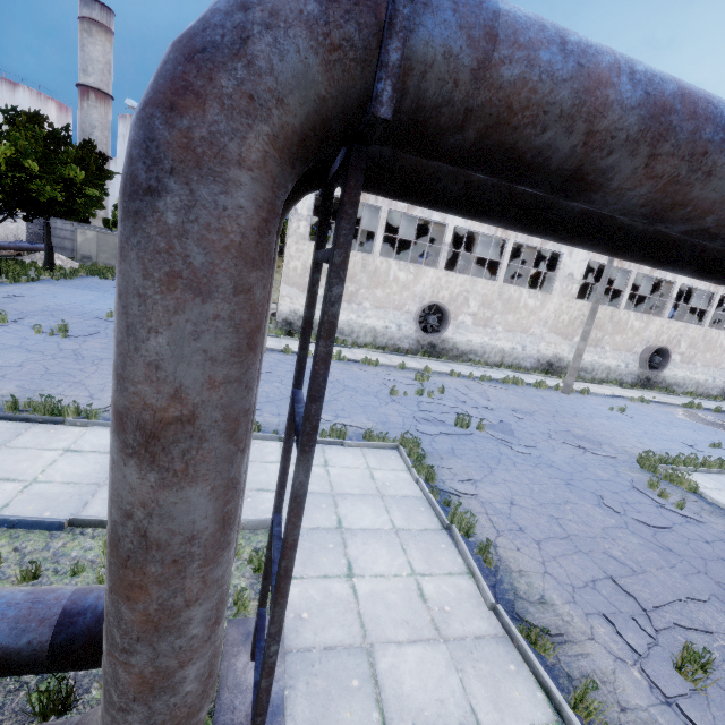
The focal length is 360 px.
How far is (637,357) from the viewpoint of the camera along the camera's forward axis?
26.7m

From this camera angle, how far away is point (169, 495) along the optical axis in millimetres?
1493

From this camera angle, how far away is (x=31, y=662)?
2.70 m

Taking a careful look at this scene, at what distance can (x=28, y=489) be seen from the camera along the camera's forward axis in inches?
225

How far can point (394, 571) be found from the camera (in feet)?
18.2

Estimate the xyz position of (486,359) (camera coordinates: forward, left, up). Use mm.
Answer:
(24047, -8229, 188)

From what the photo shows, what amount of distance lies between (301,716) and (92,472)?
526 centimetres

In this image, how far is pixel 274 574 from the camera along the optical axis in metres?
2.43

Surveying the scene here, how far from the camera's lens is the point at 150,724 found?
5.88 feet

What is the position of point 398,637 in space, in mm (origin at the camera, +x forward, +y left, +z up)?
(4543, -447, -3443)

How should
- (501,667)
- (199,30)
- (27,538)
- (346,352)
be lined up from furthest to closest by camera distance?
(346,352) > (27,538) > (501,667) > (199,30)

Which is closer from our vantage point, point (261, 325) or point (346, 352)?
point (261, 325)

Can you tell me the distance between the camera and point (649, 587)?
6.28 meters

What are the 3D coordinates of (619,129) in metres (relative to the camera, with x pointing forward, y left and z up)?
(1.49, -1.06, 0.96)

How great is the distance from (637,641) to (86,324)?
19.4 meters

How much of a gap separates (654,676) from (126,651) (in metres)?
6.30

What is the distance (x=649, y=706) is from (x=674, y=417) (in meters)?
21.1

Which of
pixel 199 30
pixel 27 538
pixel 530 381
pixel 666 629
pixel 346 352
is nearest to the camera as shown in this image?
pixel 199 30

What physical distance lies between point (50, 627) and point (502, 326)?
24212 millimetres

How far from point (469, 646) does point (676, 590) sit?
449 cm

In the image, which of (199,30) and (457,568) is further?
(457,568)

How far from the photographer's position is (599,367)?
2623 cm

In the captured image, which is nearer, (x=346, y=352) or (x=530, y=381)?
(x=346, y=352)
